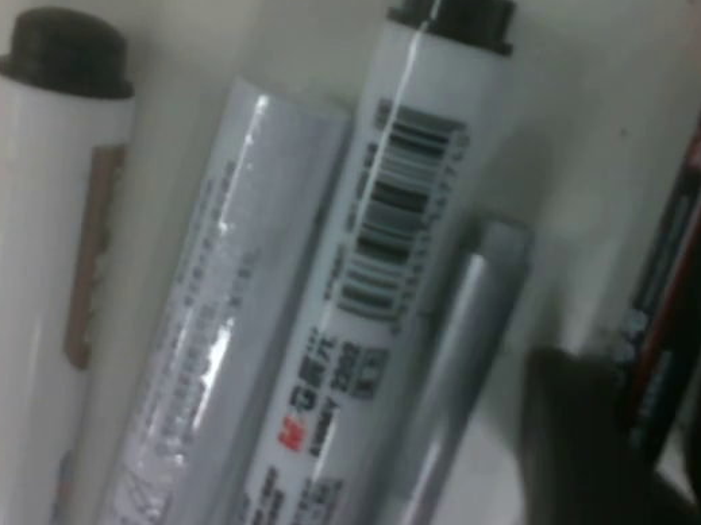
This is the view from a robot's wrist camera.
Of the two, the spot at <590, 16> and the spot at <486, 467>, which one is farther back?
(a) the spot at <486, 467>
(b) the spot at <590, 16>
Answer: a
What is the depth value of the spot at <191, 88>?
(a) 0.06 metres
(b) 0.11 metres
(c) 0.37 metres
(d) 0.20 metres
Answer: b
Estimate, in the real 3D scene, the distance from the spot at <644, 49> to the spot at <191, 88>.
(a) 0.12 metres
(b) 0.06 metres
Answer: b
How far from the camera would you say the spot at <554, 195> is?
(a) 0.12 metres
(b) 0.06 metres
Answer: a
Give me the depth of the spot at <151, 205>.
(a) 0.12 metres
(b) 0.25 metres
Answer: a
